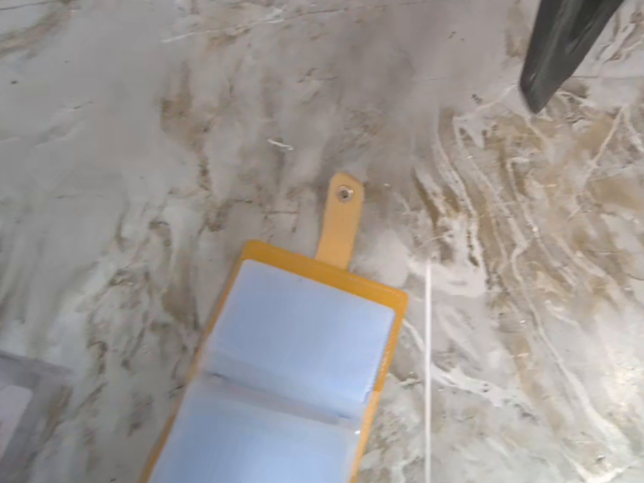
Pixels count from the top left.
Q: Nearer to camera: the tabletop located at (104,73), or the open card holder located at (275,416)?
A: Should be the open card holder.
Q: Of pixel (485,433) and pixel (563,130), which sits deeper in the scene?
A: Pixel (563,130) sits farther back.
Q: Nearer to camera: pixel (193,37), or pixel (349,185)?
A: The closer one is pixel (349,185).
